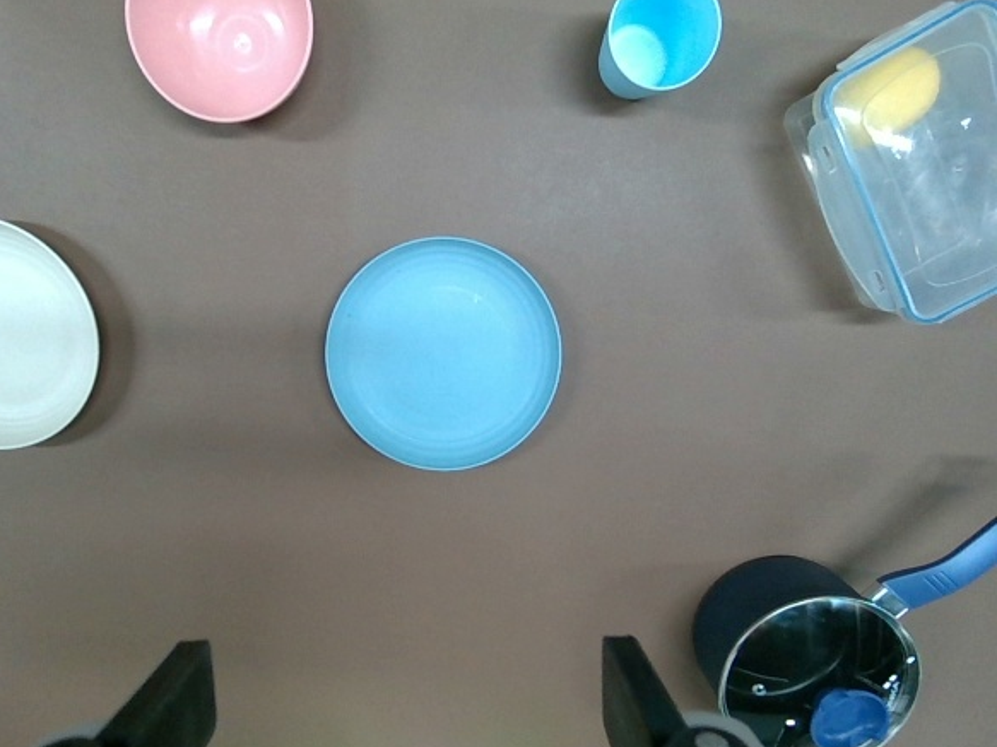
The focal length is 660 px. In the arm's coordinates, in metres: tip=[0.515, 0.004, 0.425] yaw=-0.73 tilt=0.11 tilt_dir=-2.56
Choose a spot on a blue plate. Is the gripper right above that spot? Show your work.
Blue plate: at (443, 354)
Where the gripper would land: (450, 366)
Offset right in the picture ≈ -0.005 m
Offset up in the picture ≈ 0.010 m
Picture right, in the arm's axes = (cos(yaw), sin(yaw)) = (cos(-0.73), sin(-0.73)) = (0.745, -0.667)
Picture up, in the arm's axes = (-sin(yaw), cos(yaw)) = (0.667, 0.745)
Move = offset right · picture right + offset up · picture up = -0.005 · (0.745, -0.667) + 0.010 · (0.667, 0.745) = (0.003, 0.011) m
Goal = tip + move = (0.515, 0.004) + (0.003, 0.011) = (0.518, 0.015) m
Length of the move = √(0.003² + 0.011²) = 0.011 m
Lined up (within 0.02 m)? 0.011 < 0.02, so yes
